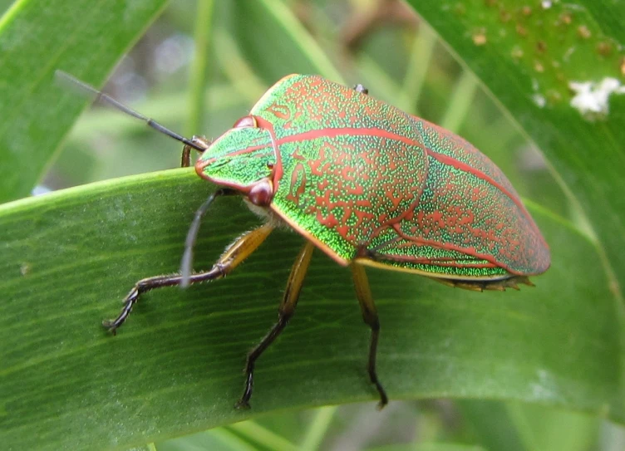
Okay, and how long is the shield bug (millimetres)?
About 16 millimeters, I think.
